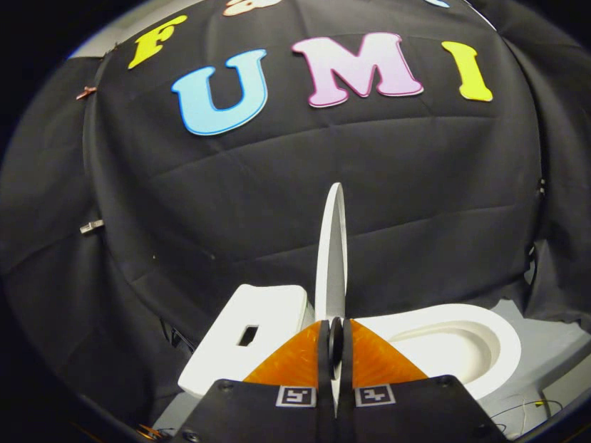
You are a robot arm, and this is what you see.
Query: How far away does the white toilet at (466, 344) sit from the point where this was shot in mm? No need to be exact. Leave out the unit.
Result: 430
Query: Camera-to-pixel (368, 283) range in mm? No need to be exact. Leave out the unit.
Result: 789
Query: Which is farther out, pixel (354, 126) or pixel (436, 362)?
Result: pixel (354, 126)
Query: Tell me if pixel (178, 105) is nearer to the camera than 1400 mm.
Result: Yes.
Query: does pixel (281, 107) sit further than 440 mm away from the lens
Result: Yes.
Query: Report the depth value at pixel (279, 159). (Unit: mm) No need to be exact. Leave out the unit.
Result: 688
